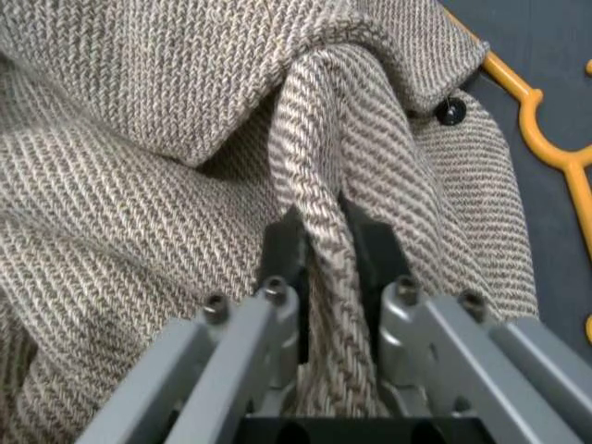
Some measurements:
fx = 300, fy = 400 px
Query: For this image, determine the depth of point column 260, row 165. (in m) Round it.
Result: About 0.16m from the camera.
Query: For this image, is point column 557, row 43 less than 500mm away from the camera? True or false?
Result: True.
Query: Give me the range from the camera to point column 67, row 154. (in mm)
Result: Estimated at 133mm.
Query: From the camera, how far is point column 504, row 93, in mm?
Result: 251mm from the camera.
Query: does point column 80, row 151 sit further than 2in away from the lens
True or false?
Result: True.
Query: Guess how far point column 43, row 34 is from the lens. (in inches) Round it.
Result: Roughly 5in.
